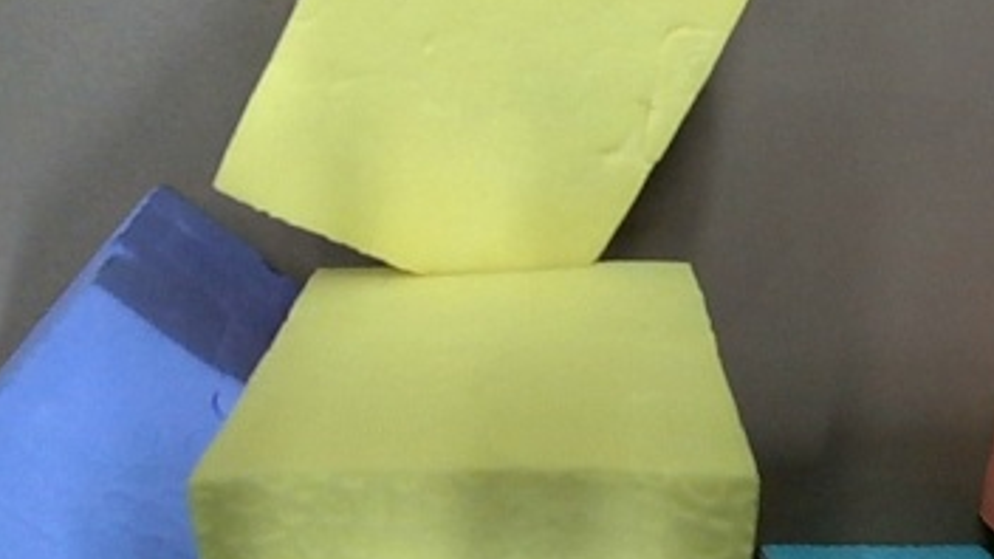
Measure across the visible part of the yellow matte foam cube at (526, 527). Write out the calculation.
Physical span ≈ 5.9 cm
Endpoints: (196, 527), (752, 527)
Apparent span = 752 − 196 = 556 px
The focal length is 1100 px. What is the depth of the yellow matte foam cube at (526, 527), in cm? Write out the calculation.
Depth = focal length × physical span ÷ apparent span = 1100 × 5.9 ÷ 556 = 11.7 cm
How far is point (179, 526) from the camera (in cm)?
16.8
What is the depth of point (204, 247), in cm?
20.0
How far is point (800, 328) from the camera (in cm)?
24.2
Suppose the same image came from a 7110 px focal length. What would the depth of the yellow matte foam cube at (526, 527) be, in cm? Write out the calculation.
Depth = focal length × physical span ÷ apparent span = 7110 × 5.9 ÷ 556 = 75.4 cm
